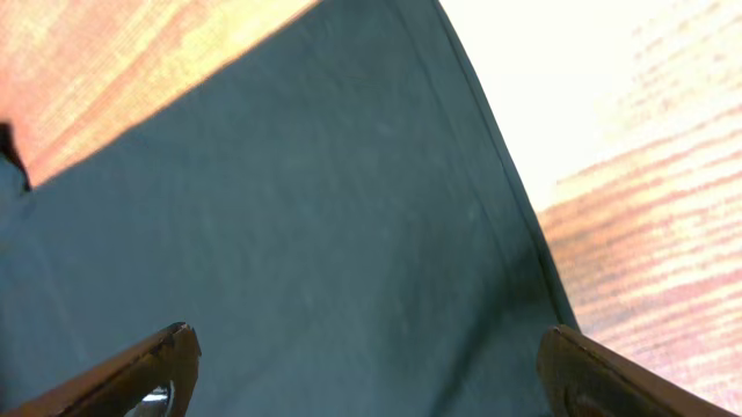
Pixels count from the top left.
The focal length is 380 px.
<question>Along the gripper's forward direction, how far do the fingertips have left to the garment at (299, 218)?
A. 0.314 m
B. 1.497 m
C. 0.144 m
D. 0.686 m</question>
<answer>C. 0.144 m</answer>
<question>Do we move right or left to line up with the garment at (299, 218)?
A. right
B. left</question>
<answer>B. left</answer>
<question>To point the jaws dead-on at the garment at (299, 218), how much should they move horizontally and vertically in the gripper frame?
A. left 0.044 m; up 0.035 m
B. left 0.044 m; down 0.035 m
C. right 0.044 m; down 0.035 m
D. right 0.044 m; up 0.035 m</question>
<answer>B. left 0.044 m; down 0.035 m</answer>
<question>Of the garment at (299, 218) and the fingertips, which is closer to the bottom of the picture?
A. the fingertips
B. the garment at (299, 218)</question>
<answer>A. the fingertips</answer>
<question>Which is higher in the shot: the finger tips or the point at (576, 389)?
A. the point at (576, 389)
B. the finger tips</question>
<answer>B. the finger tips</answer>
